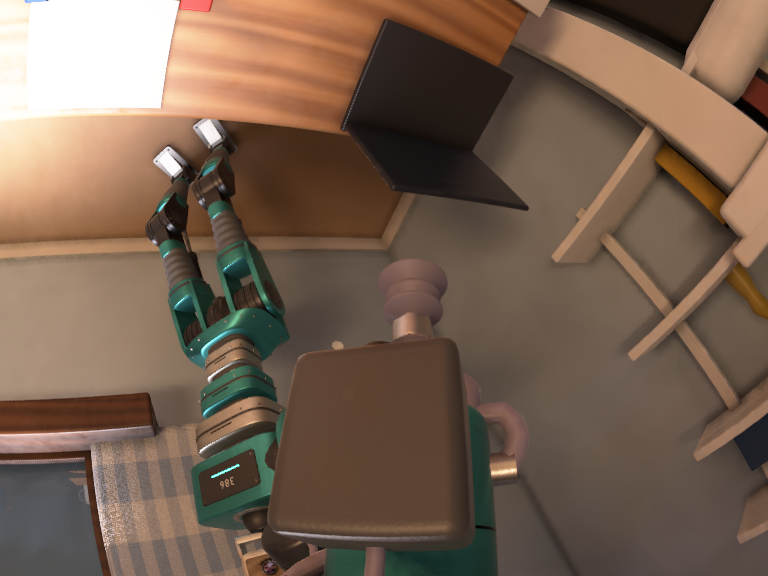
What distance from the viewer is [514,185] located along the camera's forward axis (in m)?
1.33

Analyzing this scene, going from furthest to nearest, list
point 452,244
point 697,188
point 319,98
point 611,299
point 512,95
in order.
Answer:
point 452,244
point 512,95
point 611,299
point 697,188
point 319,98

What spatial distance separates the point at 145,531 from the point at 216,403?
43.1 centimetres

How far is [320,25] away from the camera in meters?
0.50

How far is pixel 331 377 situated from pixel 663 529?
1.40 m

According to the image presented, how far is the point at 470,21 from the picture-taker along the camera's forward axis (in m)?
0.58

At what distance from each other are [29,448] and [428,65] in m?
1.33

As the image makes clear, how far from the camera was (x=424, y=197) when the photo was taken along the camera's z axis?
178.7 centimetres

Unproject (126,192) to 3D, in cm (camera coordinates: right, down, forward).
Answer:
(-102.6, -38.0, 123.0)

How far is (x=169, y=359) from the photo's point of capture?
3.719 feet

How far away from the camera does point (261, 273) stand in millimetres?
869

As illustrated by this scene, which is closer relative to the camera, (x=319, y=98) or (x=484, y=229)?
(x=319, y=98)

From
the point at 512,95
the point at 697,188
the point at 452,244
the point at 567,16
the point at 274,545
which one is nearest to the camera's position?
the point at 274,545

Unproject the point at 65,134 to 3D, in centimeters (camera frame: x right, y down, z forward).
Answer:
(-113.7, -54.8, 92.9)

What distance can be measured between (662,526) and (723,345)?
2.029 feet

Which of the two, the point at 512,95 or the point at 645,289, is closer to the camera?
the point at 645,289

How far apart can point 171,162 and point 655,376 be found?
5.879 ft

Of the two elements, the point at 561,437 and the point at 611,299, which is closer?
the point at 611,299

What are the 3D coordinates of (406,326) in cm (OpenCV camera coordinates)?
(0.7, 1.2, 11.5)

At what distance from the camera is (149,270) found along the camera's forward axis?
1341 mm

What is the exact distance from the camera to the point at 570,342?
45.92 inches

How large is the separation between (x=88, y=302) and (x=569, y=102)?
1884 millimetres

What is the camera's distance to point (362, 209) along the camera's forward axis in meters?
1.87
